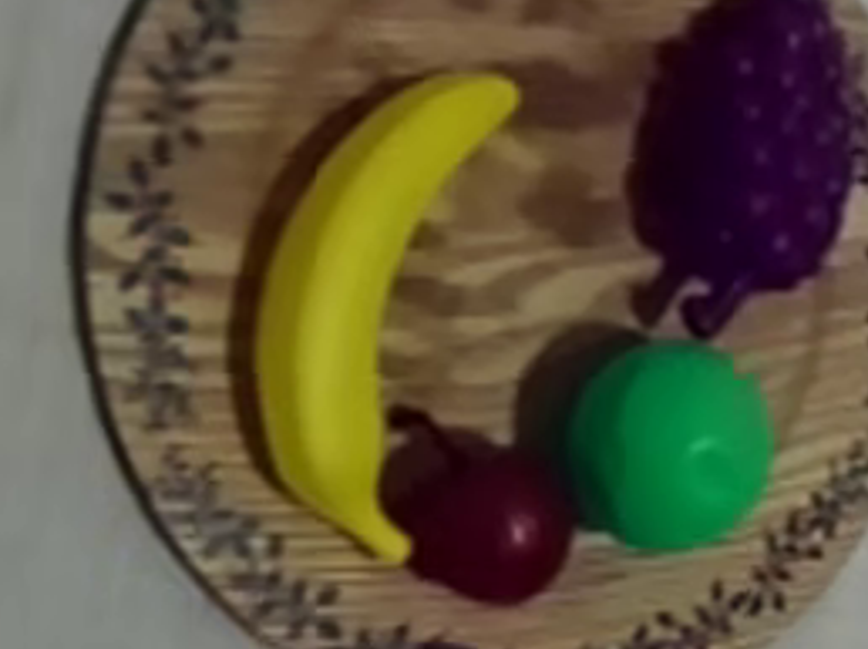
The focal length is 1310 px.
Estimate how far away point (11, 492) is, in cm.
38.5
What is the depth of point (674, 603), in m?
0.46
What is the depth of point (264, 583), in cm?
40.7
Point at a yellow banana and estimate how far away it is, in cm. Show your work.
Location: (375, 189)
Edge pixels: (314, 509), (417, 84)
Apparent size = sqrt((417 - 314)**2 + (509 - 84)**2) = 437 px
Actual size ~ 13.6 cm
Depth = focal length * actual size / apparent size = 1310 * 13.6 / 437 = 40.8 cm
